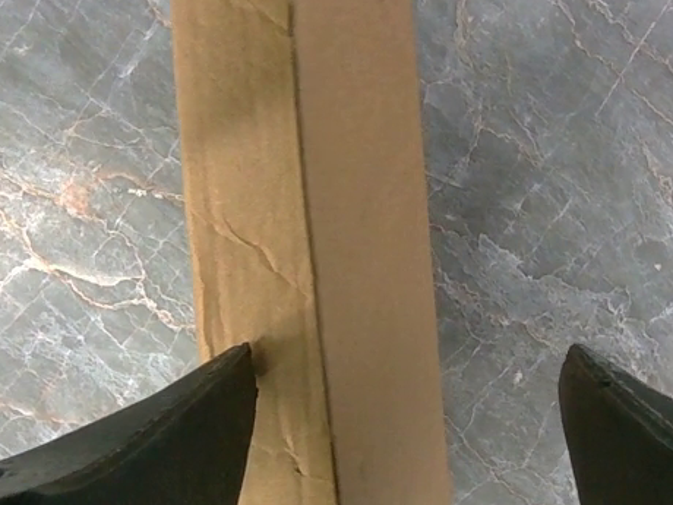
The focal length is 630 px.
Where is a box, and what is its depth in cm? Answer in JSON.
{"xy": [297, 82], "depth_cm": 12.3}
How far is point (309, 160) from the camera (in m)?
0.122
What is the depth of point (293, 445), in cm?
14.2
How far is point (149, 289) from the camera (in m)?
0.234
